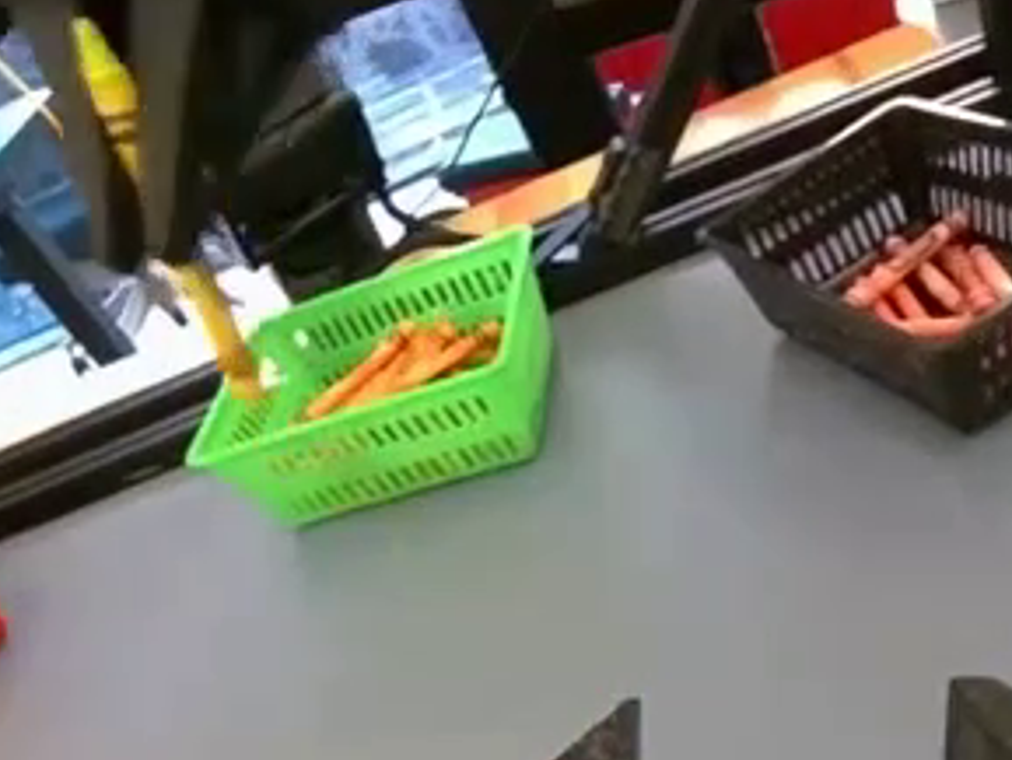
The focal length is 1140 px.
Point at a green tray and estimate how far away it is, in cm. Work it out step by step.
Pixel: (327, 467)
Edges: (191, 453), (546, 335)
Span in the image = sqrt((546 - 191)^2 + (453 - 335)^2) = 374 px
True span: about 16.3 cm
Distance from the camera = focal length * true span / span in the image = 1140 * 16.3 / 374 = 49.7 cm
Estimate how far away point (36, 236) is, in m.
2.071
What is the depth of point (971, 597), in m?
0.348
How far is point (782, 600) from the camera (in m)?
0.377
